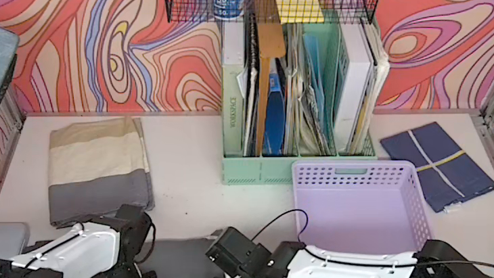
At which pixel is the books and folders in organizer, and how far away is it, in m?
(318, 90), 0.938 m
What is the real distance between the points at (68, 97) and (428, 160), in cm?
87.0
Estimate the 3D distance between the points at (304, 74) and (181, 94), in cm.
35.9
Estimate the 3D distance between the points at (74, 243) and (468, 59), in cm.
99.2
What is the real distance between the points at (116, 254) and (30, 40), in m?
0.650
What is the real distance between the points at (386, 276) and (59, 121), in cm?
94.0
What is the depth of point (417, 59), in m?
1.162
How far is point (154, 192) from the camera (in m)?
1.079
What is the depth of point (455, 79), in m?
1.198
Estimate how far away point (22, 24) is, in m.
1.068
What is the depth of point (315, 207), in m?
1.066
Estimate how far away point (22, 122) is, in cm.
123.1
